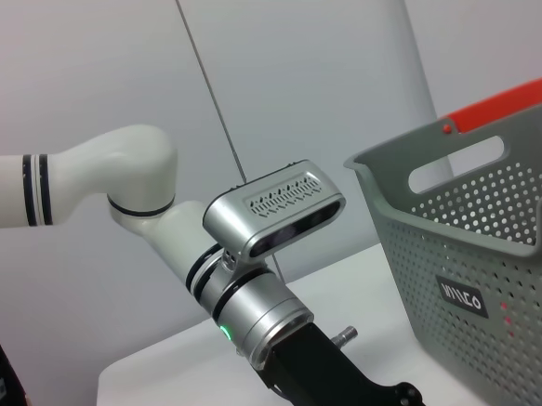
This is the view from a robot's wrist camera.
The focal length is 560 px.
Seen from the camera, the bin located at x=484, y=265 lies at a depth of 34.3 centimetres.
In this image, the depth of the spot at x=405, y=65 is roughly 81.4 centimetres.
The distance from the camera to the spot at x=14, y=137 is 70.1 centimetres.
